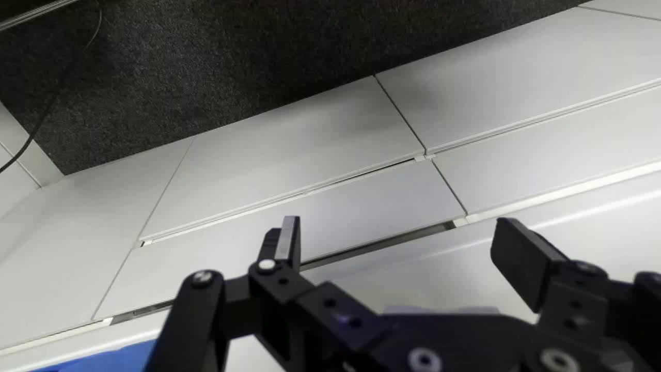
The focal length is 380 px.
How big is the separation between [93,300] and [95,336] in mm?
99

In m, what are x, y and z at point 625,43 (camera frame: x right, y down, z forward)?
(0.618, -0.305, 0.797)

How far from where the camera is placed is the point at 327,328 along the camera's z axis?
85 mm

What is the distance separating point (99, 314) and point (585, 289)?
26.61 inches

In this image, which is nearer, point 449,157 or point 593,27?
point 449,157

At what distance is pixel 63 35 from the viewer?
1.113 m

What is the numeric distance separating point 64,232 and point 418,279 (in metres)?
0.886

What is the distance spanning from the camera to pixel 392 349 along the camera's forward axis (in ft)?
0.255

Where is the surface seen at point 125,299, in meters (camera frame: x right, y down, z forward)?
(-0.332, 0.179, 0.612)

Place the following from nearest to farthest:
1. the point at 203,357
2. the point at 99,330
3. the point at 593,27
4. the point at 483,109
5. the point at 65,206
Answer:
the point at 203,357 < the point at 99,330 < the point at 483,109 < the point at 593,27 < the point at 65,206

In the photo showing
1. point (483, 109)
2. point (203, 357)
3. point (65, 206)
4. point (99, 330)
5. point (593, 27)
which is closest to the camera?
point (203, 357)

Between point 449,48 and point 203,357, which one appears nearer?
point 203,357

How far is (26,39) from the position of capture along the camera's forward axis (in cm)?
111.4

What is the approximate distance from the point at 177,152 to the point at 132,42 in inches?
13.68

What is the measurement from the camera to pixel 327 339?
88 millimetres

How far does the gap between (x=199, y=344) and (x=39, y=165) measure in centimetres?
157.7

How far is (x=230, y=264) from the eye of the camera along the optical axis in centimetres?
59.7

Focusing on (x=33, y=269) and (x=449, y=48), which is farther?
(x=449, y=48)

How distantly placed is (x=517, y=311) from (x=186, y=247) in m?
0.546

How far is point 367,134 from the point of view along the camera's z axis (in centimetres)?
83.1

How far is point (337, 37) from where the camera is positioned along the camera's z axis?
1146 millimetres

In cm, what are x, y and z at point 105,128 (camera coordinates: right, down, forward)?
(-75.2, -20.0, 126.0)

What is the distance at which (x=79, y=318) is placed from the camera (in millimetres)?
605
